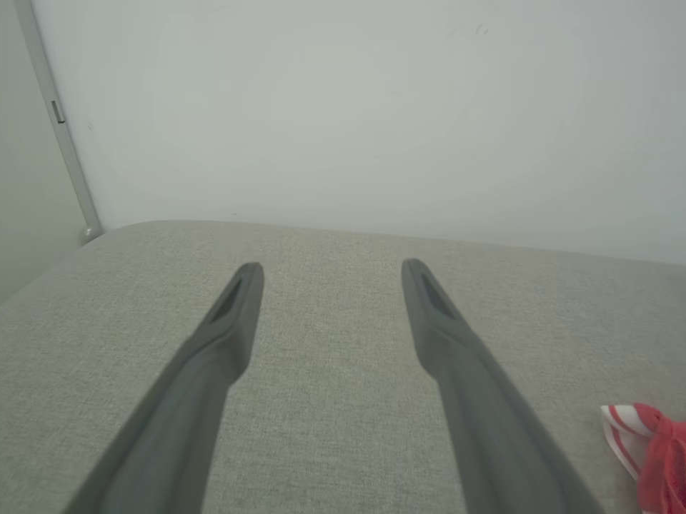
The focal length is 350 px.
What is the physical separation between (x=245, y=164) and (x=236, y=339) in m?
0.58

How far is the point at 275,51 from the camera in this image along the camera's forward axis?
513mm

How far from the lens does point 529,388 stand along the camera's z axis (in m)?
0.26

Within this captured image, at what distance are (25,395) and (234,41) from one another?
19.81 inches

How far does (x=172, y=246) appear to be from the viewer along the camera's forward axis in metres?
0.42

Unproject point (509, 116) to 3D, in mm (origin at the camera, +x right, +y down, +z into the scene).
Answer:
(255, -217, 526)

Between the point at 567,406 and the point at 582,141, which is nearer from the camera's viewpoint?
the point at 567,406

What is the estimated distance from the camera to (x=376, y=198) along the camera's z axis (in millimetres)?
621

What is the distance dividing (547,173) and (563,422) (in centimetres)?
45.4

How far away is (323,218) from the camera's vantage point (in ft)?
2.14

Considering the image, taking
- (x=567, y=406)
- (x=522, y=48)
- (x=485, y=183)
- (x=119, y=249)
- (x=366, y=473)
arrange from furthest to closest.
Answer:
(x=485, y=183) → (x=522, y=48) → (x=119, y=249) → (x=567, y=406) → (x=366, y=473)

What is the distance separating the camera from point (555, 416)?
0.24 metres

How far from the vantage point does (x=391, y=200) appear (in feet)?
2.03

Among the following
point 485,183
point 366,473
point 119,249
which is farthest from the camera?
point 485,183

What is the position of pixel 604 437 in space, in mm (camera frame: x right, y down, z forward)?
(172, 120, 226)

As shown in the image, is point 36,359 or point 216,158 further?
point 216,158

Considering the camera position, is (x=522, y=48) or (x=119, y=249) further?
(x=522, y=48)

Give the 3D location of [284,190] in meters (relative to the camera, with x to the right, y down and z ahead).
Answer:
(-0.105, -0.120, 0.633)

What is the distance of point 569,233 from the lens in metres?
0.61

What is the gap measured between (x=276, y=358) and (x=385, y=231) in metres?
0.42

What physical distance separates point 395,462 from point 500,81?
1.713 feet

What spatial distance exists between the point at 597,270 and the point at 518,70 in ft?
1.00

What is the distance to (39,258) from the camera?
592 millimetres
